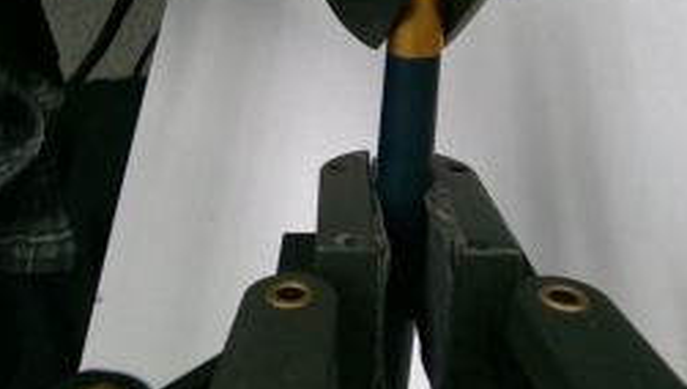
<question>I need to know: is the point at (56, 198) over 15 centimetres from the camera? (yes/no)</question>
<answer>yes</answer>
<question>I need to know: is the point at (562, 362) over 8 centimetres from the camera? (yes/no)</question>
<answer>no</answer>
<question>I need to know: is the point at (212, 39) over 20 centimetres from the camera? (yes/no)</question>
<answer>yes</answer>
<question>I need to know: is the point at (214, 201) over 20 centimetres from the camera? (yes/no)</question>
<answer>yes</answer>
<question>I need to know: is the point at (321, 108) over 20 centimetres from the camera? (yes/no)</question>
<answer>yes</answer>
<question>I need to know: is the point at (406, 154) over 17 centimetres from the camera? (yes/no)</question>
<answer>no</answer>
